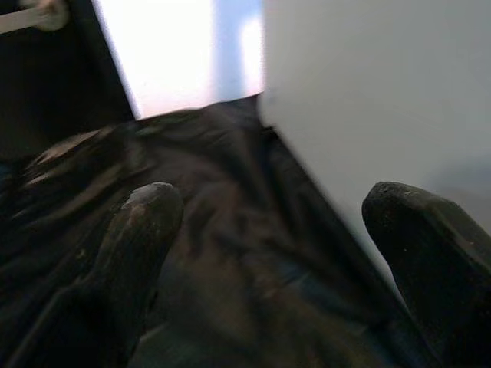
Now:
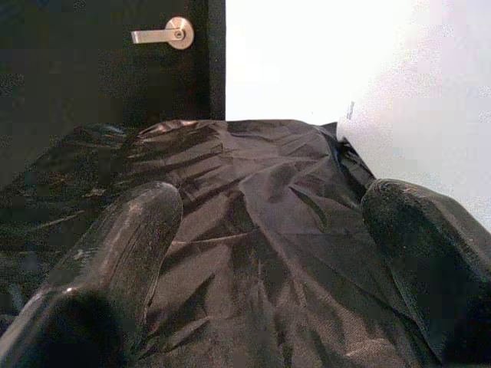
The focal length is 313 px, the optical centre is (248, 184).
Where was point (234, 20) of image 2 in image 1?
out of view
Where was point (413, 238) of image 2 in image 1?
on the gripper
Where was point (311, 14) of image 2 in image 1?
out of view
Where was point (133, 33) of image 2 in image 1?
out of view
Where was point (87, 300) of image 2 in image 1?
on the gripper
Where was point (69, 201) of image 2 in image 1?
out of view
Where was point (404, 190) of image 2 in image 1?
on the gripper
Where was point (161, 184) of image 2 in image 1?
on the gripper
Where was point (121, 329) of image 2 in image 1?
on the gripper
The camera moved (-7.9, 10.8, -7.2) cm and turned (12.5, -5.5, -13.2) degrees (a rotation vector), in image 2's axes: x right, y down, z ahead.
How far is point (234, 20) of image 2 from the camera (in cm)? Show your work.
In image 1: out of view, so can't triangulate
Depth ≈ 59.8 cm
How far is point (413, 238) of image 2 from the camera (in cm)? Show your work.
In image 1: it moves with the camera, so can't triangulate
Depth ≈ 7.7 cm
